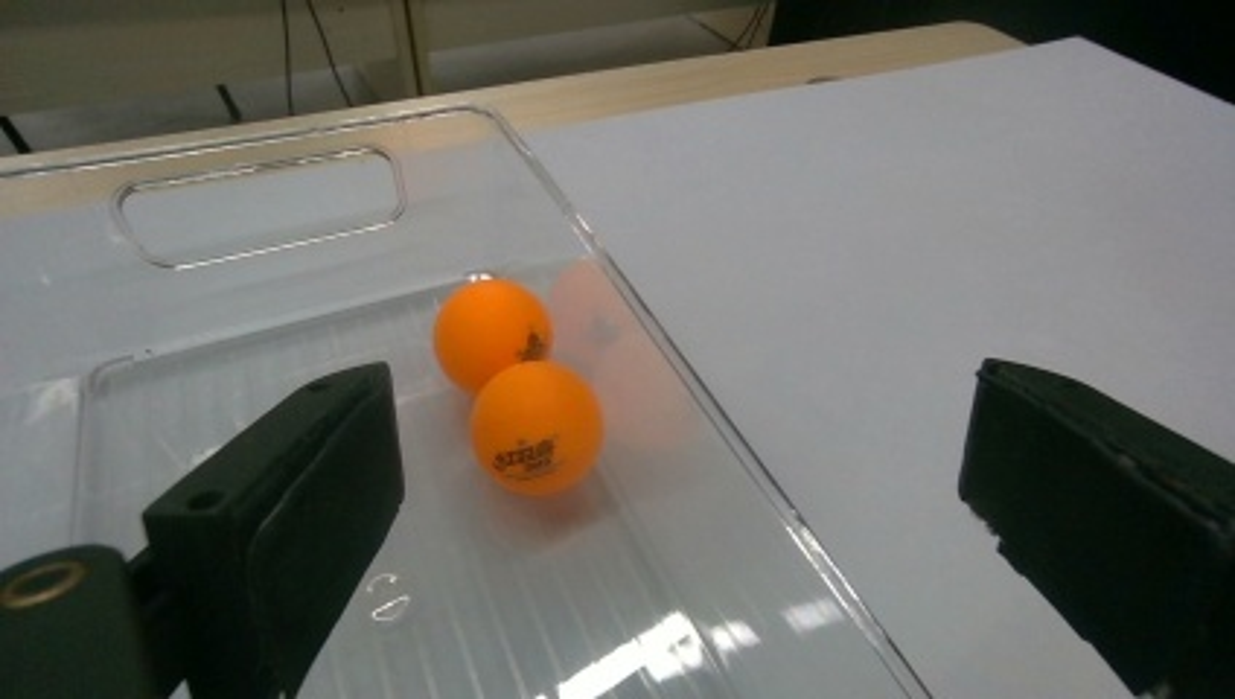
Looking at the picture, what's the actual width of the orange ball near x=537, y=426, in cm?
That'd be about 3.9cm.
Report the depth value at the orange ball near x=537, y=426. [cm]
It's 18.0cm away.
